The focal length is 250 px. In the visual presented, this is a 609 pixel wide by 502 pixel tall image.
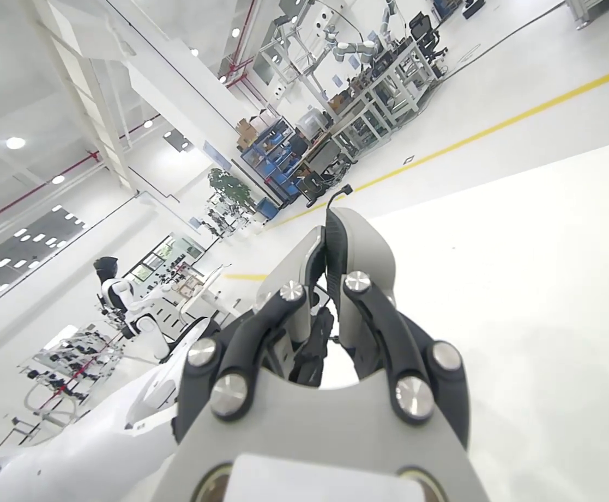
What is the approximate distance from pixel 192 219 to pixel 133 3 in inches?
174.64

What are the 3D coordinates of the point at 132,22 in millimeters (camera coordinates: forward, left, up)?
(4062, 2989, 4019)

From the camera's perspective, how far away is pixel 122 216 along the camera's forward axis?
6.545 meters

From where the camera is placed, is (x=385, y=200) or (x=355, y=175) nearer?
(x=385, y=200)

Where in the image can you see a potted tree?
(229, 186)

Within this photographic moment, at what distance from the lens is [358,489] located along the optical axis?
50 millimetres

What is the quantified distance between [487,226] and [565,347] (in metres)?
0.225

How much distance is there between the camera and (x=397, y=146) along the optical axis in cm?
314.5

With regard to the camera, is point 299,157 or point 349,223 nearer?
point 349,223

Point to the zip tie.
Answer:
[344, 189]

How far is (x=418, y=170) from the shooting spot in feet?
7.555

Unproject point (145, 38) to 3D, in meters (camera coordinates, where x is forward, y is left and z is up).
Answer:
(4.159, 2.803, 3.798)

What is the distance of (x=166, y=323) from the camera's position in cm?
327.8

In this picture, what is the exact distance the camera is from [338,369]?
46.6 centimetres

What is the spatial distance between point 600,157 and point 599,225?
148 millimetres

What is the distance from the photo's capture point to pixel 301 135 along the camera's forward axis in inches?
175.30

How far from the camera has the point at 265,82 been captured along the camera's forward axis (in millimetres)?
6242

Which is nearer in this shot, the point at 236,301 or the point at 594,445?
the point at 594,445

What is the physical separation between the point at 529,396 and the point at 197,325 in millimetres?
3123
